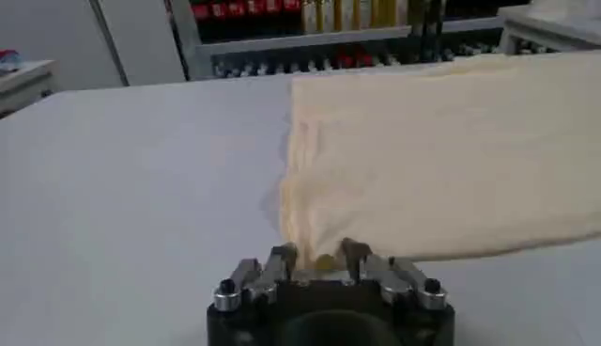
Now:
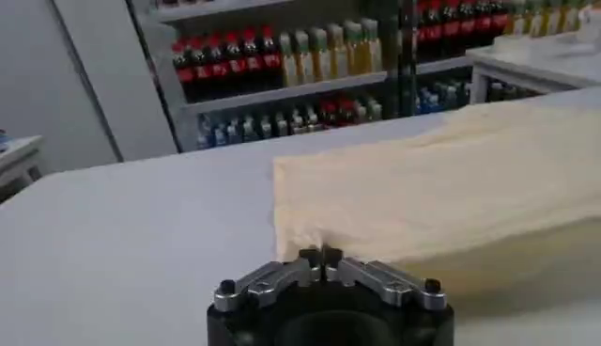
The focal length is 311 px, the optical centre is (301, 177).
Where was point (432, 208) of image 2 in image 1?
[439, 143]
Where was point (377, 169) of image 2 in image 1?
[387, 107]
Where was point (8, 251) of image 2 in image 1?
[24, 152]
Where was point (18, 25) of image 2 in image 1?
out of view
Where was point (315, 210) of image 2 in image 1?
[322, 137]
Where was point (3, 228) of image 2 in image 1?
[18, 133]
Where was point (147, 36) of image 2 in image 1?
out of view
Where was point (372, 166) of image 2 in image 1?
[383, 105]
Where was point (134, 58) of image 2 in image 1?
out of view
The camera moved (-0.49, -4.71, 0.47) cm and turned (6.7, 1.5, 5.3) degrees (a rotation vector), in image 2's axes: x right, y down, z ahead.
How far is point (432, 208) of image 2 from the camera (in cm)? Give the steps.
In image 1: (439, 143)
Lens distortion: small
With the camera's turn undone = (439, 143) rotated by (-6.7, -1.5, -5.3) degrees = (426, 168)
Disparity in y = 168 − 208 = -40 px
Pixels from centre = 168 − 177 = -9 px
Depth = (focal length × move down − pixels from centre × move ahead) ÷ disparity = (311 × (-4.71) − (-9) × 0.47) ÷ (-40) = (-1464.81 − (-4.23)) ÷ (-40) = -1460.58 ÷ (-40) = 36.5 cm
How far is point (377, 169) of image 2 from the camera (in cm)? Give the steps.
In image 1: (387, 107)
Lens distortion: small
With the camera's turn undone = (387, 107) rotated by (-6.7, -1.5, -5.3) degrees = (372, 138)
Disparity in y = 138 − 169 = -31 px
Pixels from centre = 138 − 177 = -39 px
Depth = (focal length × move down − pixels from centre × move ahead) ÷ disparity = (311 × (-4.71) − (-39) × 0.47) ÷ (-31) = (-1464.81 − (-18.33)) ÷ (-31) = -1446.48 ÷ (-31) = 46.7 cm
